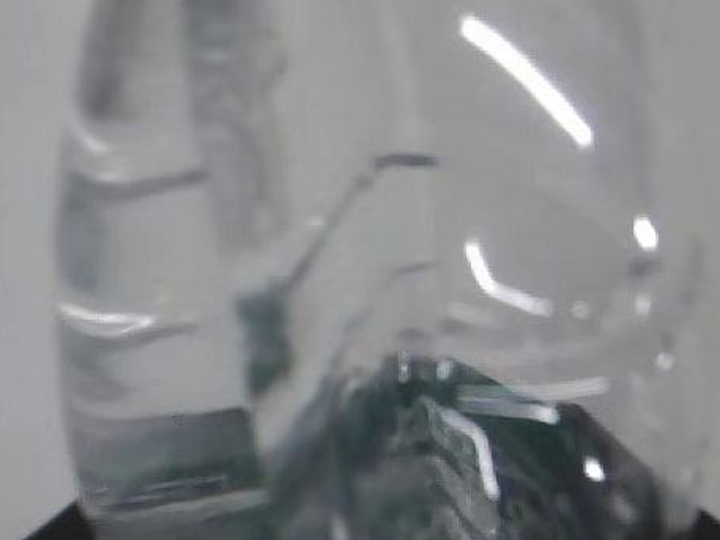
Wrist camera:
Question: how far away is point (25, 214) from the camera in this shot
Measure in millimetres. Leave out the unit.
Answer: 338

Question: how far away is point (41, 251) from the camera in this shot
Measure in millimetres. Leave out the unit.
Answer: 346

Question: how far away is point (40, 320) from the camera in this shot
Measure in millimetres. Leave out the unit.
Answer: 342

